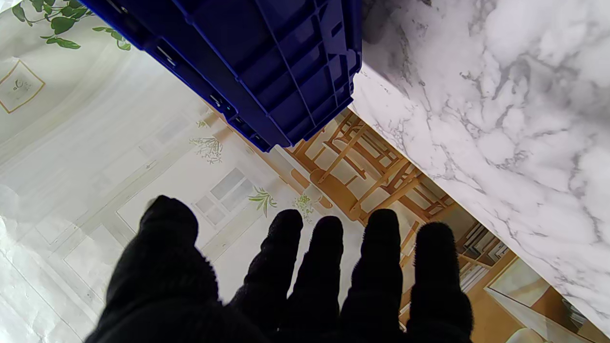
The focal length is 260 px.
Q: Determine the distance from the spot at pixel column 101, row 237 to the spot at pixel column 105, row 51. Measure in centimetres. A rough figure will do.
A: 50 cm.
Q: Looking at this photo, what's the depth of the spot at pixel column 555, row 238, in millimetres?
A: 268 mm.
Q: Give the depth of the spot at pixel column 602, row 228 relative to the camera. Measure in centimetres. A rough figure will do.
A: 20 cm.
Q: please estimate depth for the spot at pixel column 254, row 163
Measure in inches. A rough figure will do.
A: 29 in.
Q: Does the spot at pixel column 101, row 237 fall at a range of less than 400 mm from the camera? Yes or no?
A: No.
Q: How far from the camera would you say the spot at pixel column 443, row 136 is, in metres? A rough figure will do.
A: 0.29 m.
